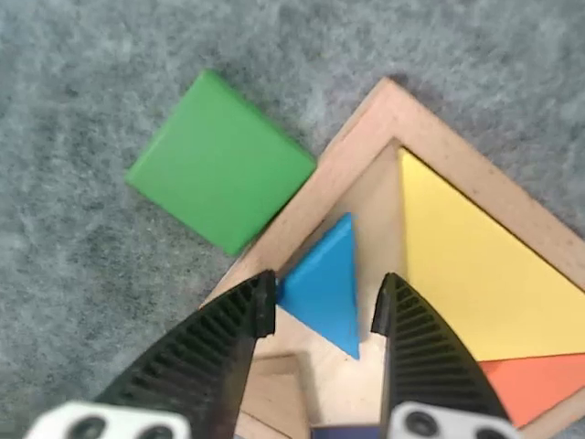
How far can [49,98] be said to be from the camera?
109mm

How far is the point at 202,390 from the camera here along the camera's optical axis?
3.24 inches

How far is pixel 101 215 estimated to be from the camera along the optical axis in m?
0.122

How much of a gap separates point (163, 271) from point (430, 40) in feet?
0.329

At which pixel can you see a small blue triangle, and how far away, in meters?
(329,265), 0.121 meters

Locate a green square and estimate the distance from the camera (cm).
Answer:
(220, 160), 10.8 cm

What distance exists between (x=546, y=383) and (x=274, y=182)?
0.110m

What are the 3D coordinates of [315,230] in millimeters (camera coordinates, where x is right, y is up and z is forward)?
(4, -3, 121)

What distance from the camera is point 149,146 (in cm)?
10.8

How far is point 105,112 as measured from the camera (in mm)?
111

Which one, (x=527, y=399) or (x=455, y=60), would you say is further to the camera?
(x=527, y=399)

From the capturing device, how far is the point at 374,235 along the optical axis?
0.121 meters

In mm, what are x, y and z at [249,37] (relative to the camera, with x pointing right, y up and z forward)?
(-13, 45, 103)

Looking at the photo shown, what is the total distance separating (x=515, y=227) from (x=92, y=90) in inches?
4.68

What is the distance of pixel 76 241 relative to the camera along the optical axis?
12.6cm

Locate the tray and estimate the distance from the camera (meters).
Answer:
(334, 187), 0.113 meters

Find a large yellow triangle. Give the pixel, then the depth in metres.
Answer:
(466, 275), 0.119 metres

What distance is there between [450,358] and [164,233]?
3.37 inches

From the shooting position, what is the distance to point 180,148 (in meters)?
0.107

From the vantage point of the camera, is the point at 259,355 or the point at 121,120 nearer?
the point at 121,120
